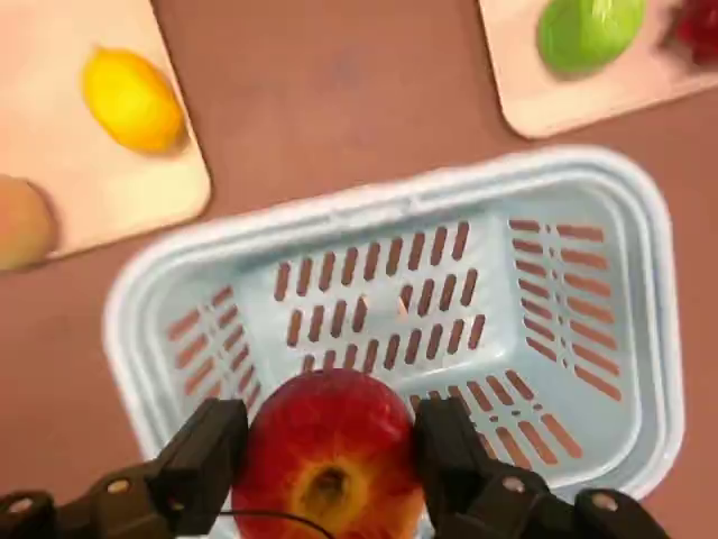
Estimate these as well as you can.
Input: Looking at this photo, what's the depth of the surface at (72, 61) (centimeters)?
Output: 36.6 centimeters, roughly.
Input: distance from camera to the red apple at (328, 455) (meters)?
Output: Around 0.119 meters.
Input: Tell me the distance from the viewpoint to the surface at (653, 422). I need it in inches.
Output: I'd say 10.8 inches.
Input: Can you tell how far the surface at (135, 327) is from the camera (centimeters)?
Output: It's 23.7 centimeters away.
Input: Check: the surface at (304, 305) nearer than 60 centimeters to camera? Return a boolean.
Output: true
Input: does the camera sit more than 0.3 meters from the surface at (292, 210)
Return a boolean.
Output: false
